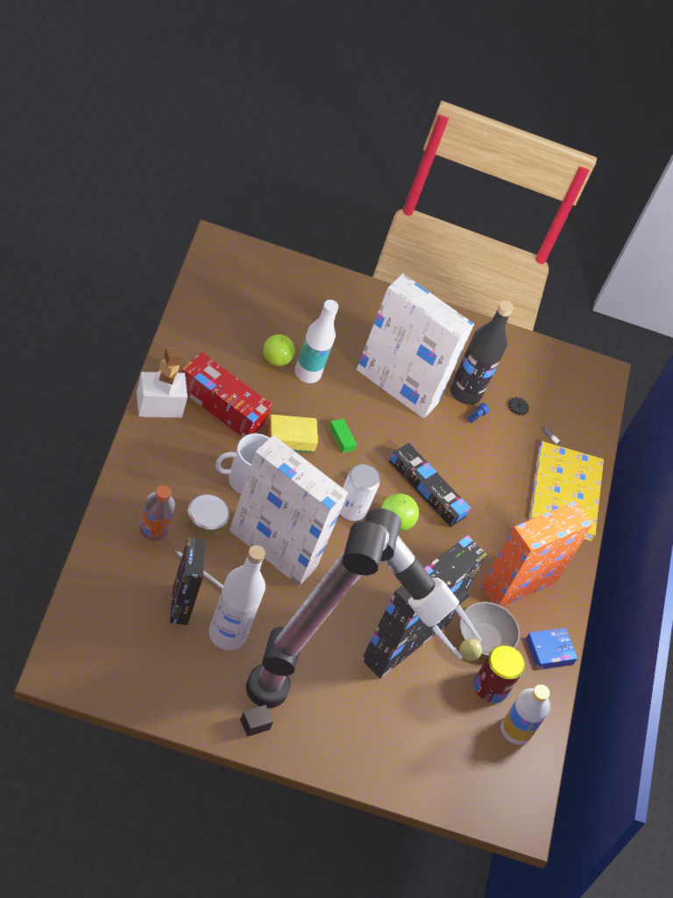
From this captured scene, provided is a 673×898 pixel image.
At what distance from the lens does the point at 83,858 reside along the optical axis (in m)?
4.126

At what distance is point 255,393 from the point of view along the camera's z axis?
12.624ft

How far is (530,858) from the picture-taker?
3.447 m

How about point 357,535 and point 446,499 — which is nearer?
point 357,535

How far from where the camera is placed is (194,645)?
354.3 centimetres

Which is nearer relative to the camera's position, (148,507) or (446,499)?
(148,507)

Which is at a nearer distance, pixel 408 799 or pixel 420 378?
pixel 408 799

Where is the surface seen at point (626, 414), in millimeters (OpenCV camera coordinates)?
(838, -100, 5273)

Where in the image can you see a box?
(225,395)

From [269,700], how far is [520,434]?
93.2 centimetres

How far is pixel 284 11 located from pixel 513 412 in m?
2.378

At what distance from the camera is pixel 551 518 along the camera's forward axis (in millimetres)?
3630

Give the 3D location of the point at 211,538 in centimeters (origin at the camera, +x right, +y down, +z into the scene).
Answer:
(-25.3, 18.2, 369.5)

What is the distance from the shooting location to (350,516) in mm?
3785

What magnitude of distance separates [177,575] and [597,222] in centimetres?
261.5

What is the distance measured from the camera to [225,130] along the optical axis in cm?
557.1

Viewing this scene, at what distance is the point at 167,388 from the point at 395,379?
52.1cm

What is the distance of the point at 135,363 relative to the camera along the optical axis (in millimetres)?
4973
